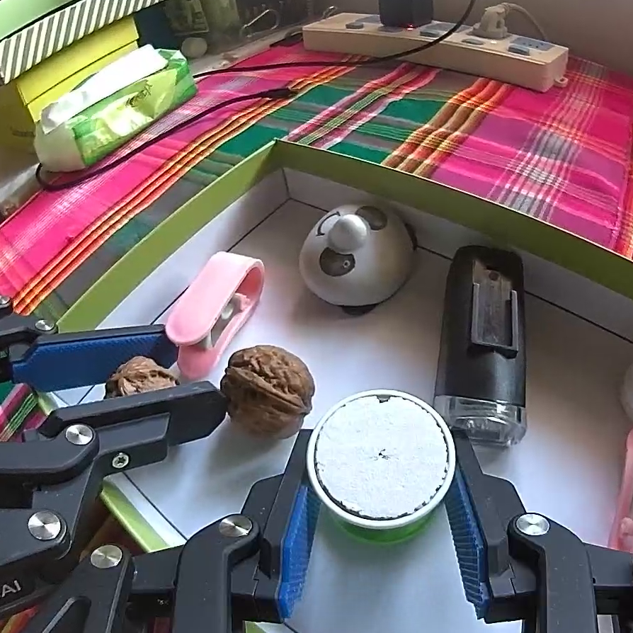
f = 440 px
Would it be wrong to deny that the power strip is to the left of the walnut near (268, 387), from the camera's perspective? no
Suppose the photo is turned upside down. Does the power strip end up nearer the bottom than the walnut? yes
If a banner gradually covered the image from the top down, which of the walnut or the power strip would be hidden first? the power strip
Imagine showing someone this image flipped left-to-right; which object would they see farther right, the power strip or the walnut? the walnut
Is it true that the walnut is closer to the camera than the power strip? yes
